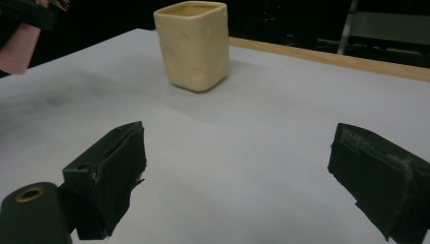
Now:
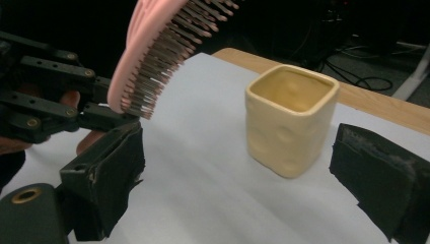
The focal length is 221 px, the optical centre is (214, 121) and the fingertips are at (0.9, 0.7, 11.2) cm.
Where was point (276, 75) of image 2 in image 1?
[184, 9]
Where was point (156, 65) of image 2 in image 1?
out of view
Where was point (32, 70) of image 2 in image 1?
out of view
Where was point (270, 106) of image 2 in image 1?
[170, 17]
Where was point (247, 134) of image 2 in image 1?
[165, 63]
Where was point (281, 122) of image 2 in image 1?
[180, 30]
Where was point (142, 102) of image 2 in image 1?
out of view
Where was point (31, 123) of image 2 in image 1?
out of view
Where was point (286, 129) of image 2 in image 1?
[185, 36]
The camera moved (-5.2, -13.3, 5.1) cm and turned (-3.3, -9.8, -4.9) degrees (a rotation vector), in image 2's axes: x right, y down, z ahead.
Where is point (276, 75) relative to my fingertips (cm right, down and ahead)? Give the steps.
In image 1: (184, 9)
Lens distortion: small
With the camera's turn undone = (184, 9) rotated by (3.3, 9.8, 4.9) degrees = (232, -8)
Parallax in y = -8 − 75 = -83 px
Pixels from centre = -8 − 121 = -129 px
Depth = (focal length × move down − pixels from centre × move ahead) ÷ parallax = (221 × (-13.3) − (-129) × 5.1) ÷ (-83) = (-2939.3 − (-657.9)) ÷ (-83) = -2281.4 ÷ (-83) = 27.5 cm
Right of the camera = (x − centre x) × depth ÷ focal length = (276 − 214) × 27.5 ÷ 221 = 7.7 cm
Down from the camera = (y − centre y) × depth ÷ focal length = (75 − 121) × 27.5 ÷ 221 = -5.7 cm
Offset = (right, down, depth) − fingertips = (7.7, -5.7, 27.5) − (0.9, 0.7, 11.2) = (6.8, -6.4, 16.3) cm
Between the fingers? no
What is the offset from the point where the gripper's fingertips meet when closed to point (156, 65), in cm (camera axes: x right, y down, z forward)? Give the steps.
In image 1: out of view, so can't triangulate
Depth by eye ≈ 13.7 cm
Right of the camera = (x − centre x) × depth ÷ focal length = (156 − 214) × 13.7 ÷ 221 = -3.6 cm
Down from the camera = (y − centre y) × depth ÷ focal length = (65 − 121) × 13.7 ÷ 221 = -3.5 cm
Offset = (right, down, depth) − fingertips = (-3.6, -3.5, 13.7) − (0.9, 0.7, 11.2) = (-4.5, -4.2, 2.5) cm
Between the fingers? no
